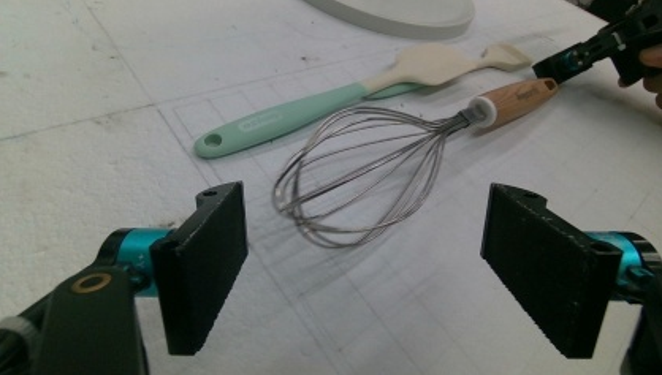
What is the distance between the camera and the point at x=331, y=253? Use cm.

Estimated at 14.3 centimetres.

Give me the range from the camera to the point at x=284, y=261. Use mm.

About 136 millimetres.

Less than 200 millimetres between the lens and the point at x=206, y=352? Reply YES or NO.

YES

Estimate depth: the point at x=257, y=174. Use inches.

Roughly 6.4 inches from the viewpoint.

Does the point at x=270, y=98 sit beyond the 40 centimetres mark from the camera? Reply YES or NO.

NO

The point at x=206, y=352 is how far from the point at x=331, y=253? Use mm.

I'd say 58 millimetres.

